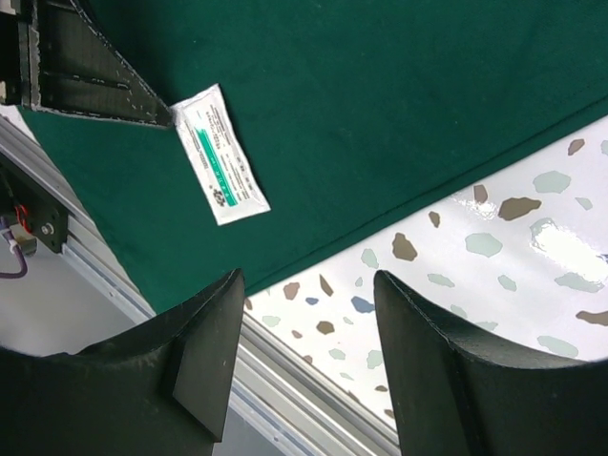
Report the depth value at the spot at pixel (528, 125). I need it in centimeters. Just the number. 17.9
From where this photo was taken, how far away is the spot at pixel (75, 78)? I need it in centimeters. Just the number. 24.0
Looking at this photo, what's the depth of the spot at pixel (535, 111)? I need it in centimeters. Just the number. 17.5
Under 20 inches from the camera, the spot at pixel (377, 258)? Yes.
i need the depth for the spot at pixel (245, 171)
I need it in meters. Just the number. 0.272
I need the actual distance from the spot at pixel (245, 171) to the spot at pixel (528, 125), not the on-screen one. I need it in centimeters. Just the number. 17.8
